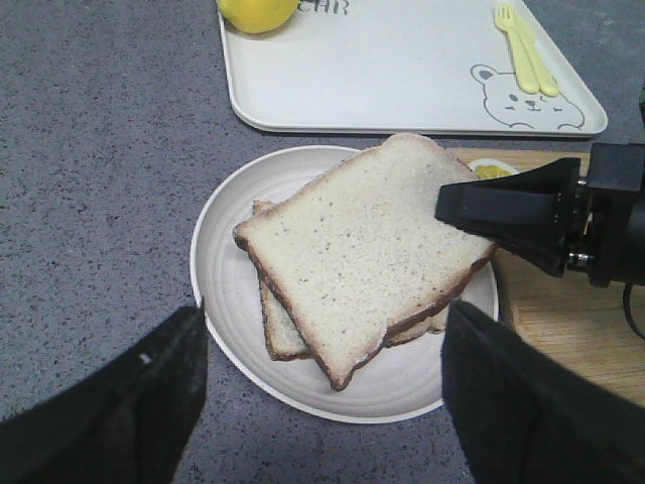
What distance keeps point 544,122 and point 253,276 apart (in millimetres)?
343

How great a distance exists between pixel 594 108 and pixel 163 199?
43.6cm

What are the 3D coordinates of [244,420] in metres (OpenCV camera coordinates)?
(-0.043, 0.109, 0.270)

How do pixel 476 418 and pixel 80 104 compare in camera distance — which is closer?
pixel 476 418

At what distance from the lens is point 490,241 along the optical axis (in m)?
0.284

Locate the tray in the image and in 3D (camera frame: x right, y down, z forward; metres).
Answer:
(383,71), at (0.059, -0.146, 0.488)

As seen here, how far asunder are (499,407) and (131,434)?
0.198 feet

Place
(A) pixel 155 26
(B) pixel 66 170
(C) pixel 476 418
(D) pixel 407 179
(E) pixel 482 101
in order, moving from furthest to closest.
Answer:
(E) pixel 482 101 > (A) pixel 155 26 > (B) pixel 66 170 > (D) pixel 407 179 > (C) pixel 476 418

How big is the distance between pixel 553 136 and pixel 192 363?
46.9 centimetres

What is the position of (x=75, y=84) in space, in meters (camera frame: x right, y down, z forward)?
(-0.193, -0.105, 0.388)

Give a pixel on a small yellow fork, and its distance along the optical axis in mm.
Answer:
(523, 56), 545 mm

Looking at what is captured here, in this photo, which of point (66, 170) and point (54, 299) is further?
point (66, 170)

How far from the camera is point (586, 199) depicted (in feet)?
0.794

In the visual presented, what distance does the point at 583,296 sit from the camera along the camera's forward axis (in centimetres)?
35.4

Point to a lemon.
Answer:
(257, 11)

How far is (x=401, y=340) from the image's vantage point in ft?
0.991

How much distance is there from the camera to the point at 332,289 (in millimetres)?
277

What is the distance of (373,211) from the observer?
30.1 centimetres

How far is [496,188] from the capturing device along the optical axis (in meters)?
0.277

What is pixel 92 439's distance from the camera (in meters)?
0.066

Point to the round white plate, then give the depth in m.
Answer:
(227, 243), 0.325 m

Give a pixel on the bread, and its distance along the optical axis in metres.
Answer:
(358,253), 0.288 metres
